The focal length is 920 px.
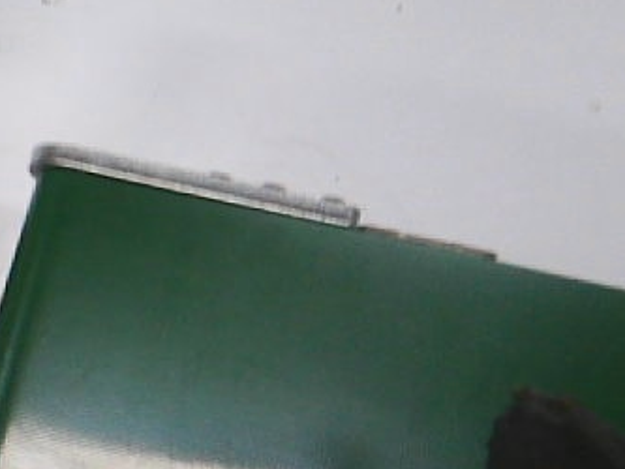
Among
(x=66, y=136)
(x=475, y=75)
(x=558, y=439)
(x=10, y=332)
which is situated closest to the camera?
(x=558, y=439)

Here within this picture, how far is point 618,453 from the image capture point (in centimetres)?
9.4

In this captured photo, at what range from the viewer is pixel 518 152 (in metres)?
0.303

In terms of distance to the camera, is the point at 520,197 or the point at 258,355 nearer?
the point at 258,355

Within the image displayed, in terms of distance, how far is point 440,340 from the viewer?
214 millimetres

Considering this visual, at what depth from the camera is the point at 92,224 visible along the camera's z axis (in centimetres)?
21.2

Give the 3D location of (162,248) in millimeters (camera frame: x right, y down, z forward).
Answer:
(-35, 3, 212)

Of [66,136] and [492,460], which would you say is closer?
[492,460]

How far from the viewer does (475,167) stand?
300 millimetres

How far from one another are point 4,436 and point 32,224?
0.050 m

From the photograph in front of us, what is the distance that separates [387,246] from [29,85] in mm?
144

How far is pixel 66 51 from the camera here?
0.299 metres

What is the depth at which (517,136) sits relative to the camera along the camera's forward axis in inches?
12.01

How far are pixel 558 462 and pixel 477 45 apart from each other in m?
0.231

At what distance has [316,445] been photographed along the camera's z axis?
0.204m

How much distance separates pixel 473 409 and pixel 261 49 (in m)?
0.148

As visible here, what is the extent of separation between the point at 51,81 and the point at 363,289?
141 millimetres

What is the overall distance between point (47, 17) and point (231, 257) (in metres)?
0.138

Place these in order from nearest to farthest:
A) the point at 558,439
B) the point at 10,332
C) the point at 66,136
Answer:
the point at 558,439
the point at 10,332
the point at 66,136

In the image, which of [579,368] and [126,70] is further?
[126,70]

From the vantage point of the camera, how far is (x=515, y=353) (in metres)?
0.214

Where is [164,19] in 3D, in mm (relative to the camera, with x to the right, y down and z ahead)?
(-50, -72, 306)

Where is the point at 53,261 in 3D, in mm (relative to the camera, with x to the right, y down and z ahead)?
(-60, 6, 209)
